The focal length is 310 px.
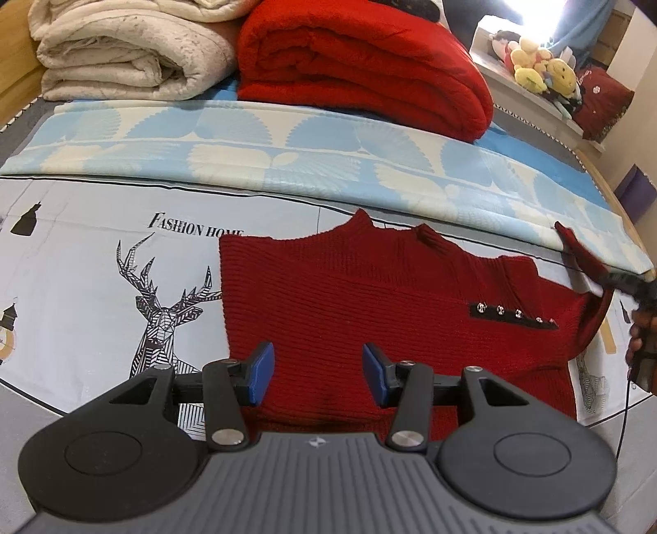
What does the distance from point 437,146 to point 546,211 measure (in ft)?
1.03

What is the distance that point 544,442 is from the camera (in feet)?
0.16

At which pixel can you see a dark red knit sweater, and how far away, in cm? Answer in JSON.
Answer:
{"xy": [369, 296], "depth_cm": 33.8}

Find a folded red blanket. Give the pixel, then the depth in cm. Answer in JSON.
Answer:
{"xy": [361, 61], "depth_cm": 46.6}

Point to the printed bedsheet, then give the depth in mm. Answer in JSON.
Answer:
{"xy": [102, 255], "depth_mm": 307}

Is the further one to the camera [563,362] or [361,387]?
[563,362]

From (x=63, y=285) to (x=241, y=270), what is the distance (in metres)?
0.23

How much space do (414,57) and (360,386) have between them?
0.55 meters

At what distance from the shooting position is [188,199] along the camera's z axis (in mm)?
378

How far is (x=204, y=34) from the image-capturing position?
1.399 feet

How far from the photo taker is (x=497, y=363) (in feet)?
1.06

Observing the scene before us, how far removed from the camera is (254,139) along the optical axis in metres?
0.48

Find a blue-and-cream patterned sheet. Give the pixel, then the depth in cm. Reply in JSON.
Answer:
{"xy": [287, 151], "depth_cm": 46.9}

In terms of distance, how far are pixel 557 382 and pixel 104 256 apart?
2.053 feet

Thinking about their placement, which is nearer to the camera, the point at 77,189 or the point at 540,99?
the point at 77,189

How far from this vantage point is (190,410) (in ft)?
0.79

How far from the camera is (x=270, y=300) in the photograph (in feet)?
0.98

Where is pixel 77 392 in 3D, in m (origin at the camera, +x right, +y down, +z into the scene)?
(-0.246, 0.118, 0.220)

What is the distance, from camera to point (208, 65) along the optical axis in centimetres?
44.6

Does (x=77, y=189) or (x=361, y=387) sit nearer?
(x=361, y=387)

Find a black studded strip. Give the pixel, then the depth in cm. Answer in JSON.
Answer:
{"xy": [513, 314], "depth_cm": 36.0}

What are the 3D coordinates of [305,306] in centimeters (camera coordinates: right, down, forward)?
(-1.5, 3.1, 30.9)

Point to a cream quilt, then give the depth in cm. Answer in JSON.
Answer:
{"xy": [122, 54], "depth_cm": 41.1}
